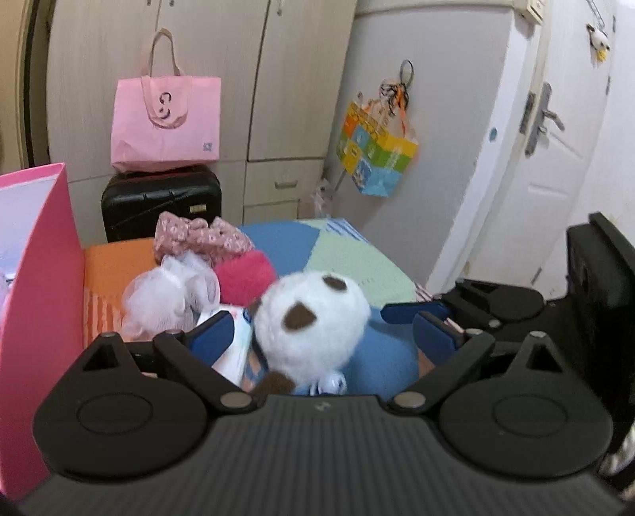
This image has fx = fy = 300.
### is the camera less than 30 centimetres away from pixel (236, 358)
Yes

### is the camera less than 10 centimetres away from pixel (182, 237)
No

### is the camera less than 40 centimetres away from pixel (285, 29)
No

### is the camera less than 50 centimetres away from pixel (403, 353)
Yes

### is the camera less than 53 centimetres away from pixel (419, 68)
No

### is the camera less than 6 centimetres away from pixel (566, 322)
No

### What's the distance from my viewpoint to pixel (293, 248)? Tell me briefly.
34.6 centimetres from the camera.

